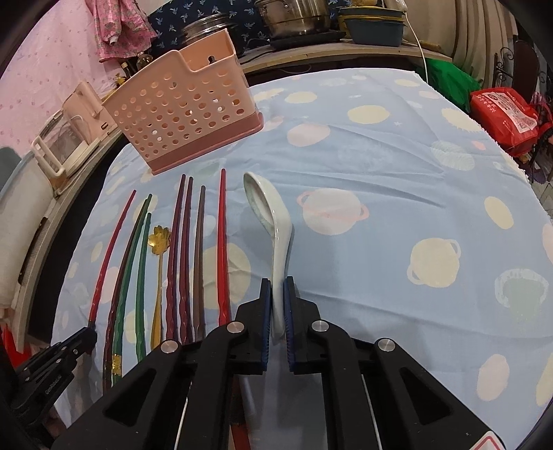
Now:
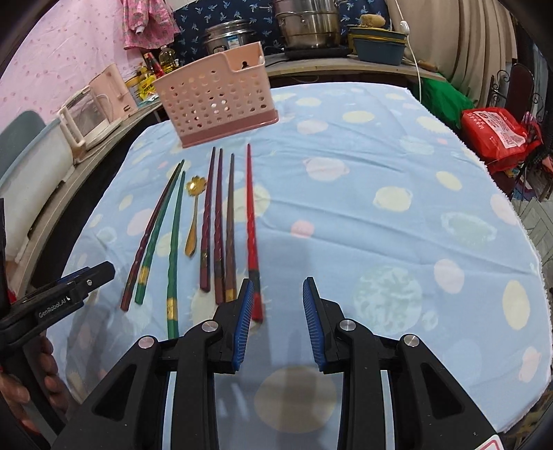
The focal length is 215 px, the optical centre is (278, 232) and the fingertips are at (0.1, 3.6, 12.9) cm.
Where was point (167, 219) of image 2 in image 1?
[131, 288]
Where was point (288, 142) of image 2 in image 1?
[276, 164]
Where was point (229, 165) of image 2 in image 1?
[198, 206]
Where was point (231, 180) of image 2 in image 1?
[198, 233]
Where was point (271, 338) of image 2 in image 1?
out of view
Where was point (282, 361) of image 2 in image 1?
out of view
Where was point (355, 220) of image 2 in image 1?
[381, 312]
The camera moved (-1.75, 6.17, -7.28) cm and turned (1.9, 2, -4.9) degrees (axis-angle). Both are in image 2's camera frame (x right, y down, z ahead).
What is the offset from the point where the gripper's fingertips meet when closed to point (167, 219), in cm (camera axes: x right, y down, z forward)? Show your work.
In image 1: (131, 288)
Lens distortion: too large to triangulate
Depth by eye: about 23.1 cm
Right of the camera: about -13.2 cm
Down from the camera: about -1.6 cm
Offset = (right, down, depth) - fingertips = (-13.2, -1.6, 23.1) - (0.1, 3.6, 12.9) = (-13.3, -5.2, 10.2) cm
Would closing now pinch that exact spot? no
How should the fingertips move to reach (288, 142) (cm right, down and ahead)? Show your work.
In image 1: (276, 164)
Lens distortion: too large to triangulate
Depth by eye: about 27.0 cm
Right of the camera: about 1.4 cm
Down from the camera: about -12.0 cm
Offset = (right, down, depth) - fingertips = (1.4, -12.0, 27.0) - (0.1, 3.6, 12.9) = (1.3, -15.6, 14.1) cm
Would closing now pinch that exact spot? no
